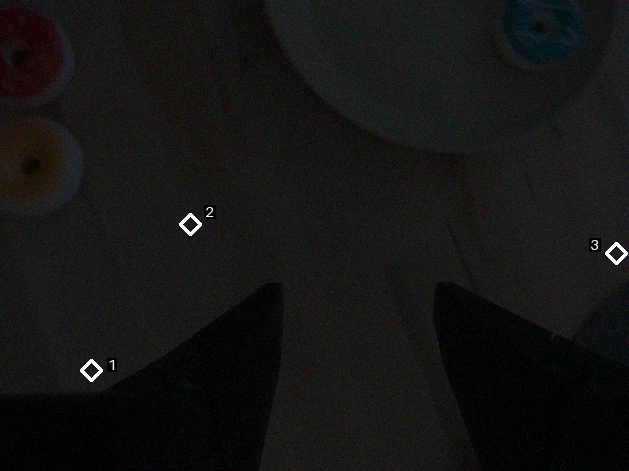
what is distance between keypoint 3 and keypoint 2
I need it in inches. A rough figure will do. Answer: 10 inches
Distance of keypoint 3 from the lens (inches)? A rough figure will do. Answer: 10 inches
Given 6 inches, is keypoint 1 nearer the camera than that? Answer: no
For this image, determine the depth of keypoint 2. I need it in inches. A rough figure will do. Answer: 9 inches
